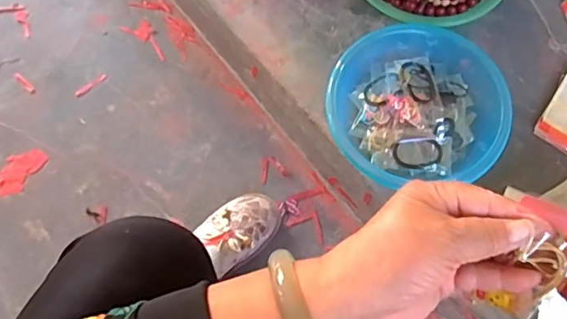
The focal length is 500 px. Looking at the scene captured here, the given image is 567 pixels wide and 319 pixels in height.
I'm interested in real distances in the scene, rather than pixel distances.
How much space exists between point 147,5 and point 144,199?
397 mm

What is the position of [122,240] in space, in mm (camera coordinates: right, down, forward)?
(-110, 54, 368)

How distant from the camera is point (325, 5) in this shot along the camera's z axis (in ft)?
2.48

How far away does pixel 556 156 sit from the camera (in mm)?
654

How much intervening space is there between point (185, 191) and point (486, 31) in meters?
0.55

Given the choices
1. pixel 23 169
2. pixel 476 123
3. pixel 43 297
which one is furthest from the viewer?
pixel 23 169

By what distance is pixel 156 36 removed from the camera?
3.215 feet

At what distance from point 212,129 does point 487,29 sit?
1.602 feet

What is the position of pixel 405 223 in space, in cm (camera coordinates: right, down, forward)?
(6.6, 3.4, 27.0)

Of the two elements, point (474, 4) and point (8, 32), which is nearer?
point (474, 4)

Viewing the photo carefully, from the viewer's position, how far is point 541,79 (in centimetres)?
68.6

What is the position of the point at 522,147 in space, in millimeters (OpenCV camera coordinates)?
(324, -16, 655)

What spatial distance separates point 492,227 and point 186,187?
0.65m

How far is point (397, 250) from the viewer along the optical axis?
0.27m

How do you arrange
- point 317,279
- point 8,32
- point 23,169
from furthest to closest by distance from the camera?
point 8,32
point 23,169
point 317,279

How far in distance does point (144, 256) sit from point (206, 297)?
0.09m

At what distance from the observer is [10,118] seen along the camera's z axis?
93.8cm

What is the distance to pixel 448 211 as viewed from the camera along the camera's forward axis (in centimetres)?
29.0

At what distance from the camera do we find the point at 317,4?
2.477 ft

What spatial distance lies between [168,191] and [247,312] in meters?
0.62

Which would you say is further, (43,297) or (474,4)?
(474,4)

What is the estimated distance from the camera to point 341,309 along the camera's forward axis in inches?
10.60
